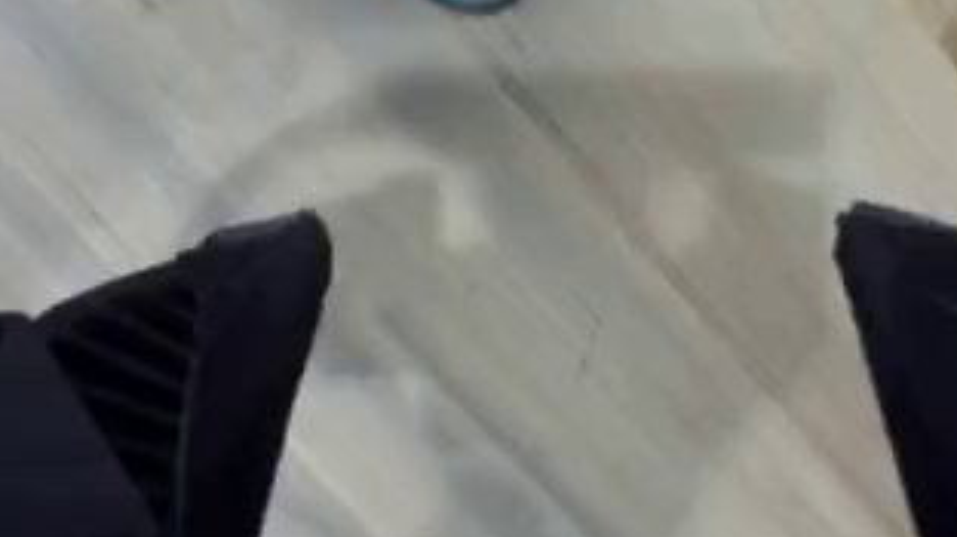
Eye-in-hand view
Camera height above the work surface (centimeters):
40.5
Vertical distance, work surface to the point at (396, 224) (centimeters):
0.0
